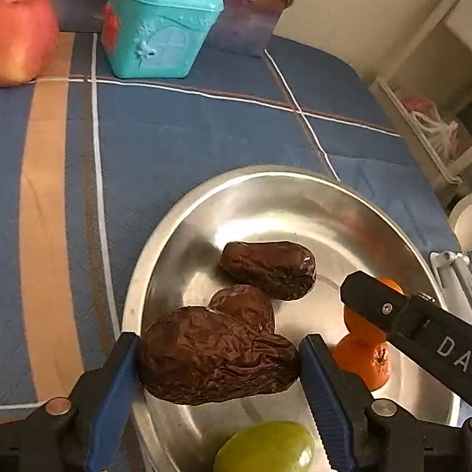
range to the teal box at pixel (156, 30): 8.3 in.
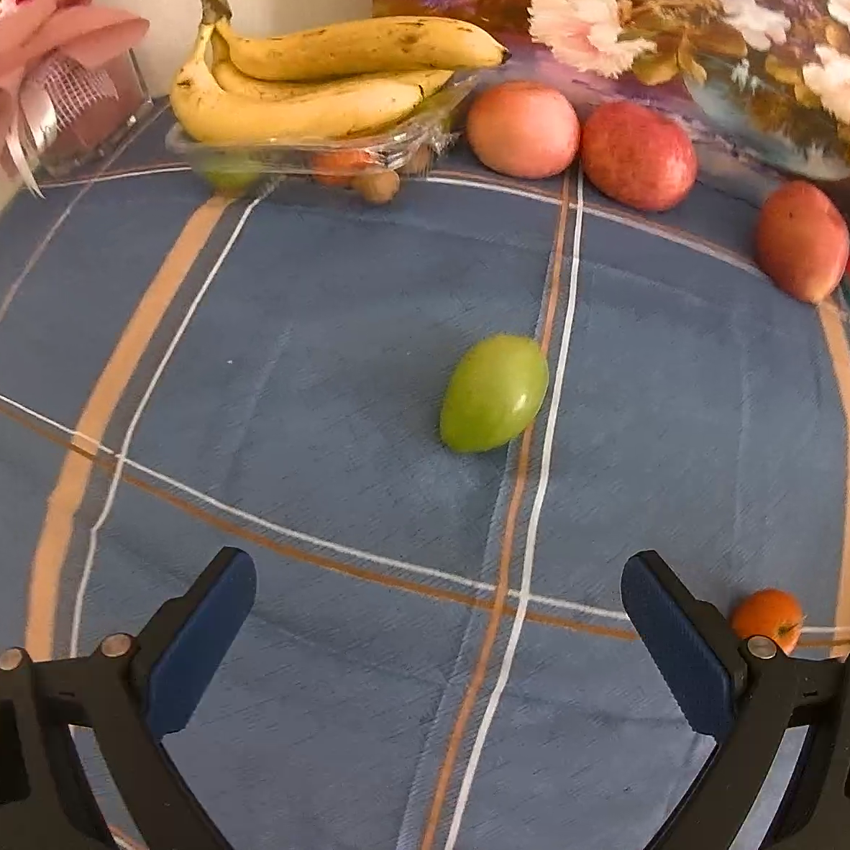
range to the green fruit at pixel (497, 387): 6.2 in.
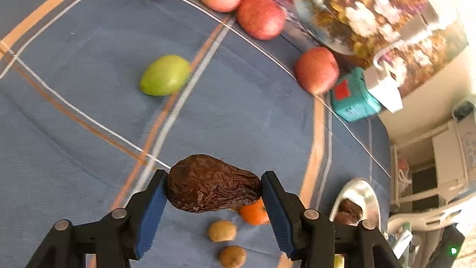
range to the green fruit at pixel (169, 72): 7.1 in.
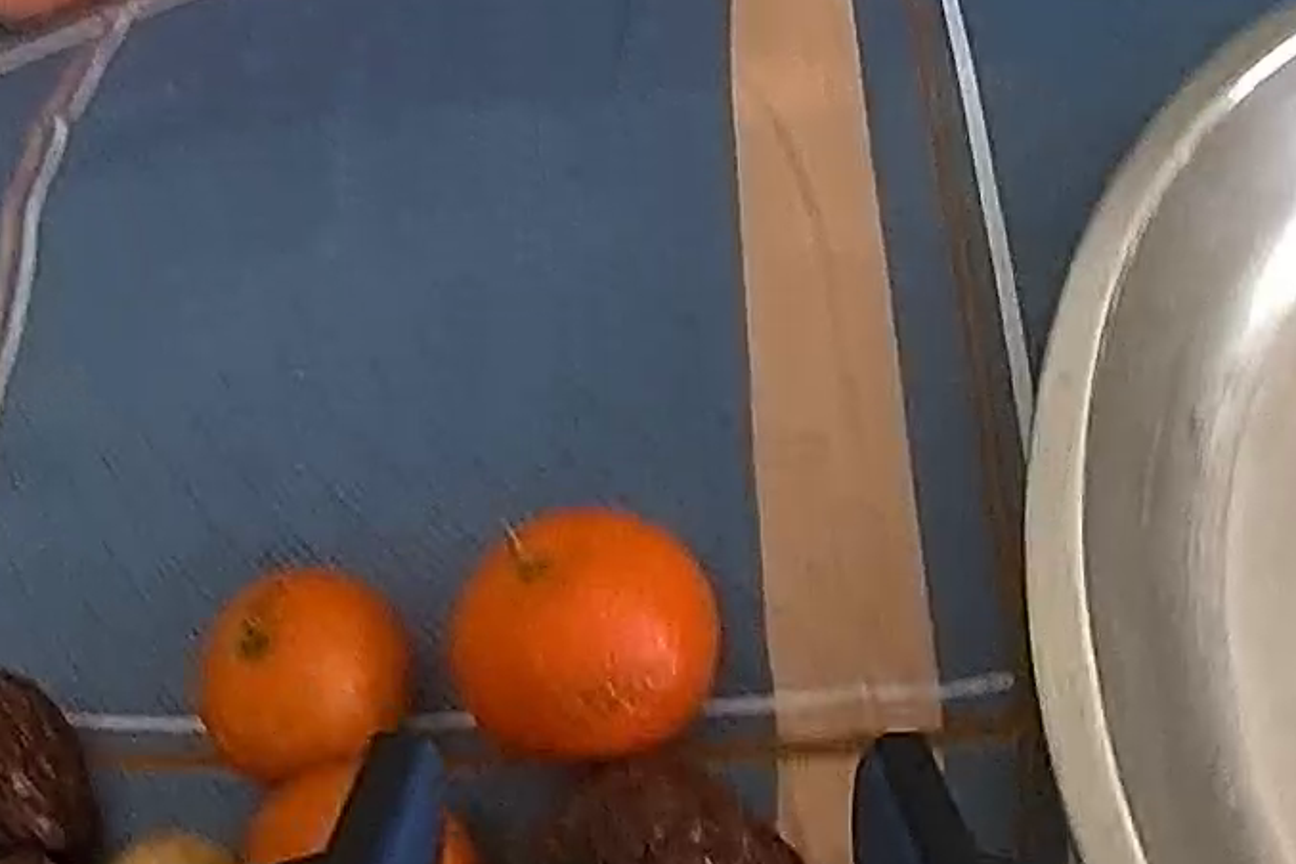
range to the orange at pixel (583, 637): 6.0 in.
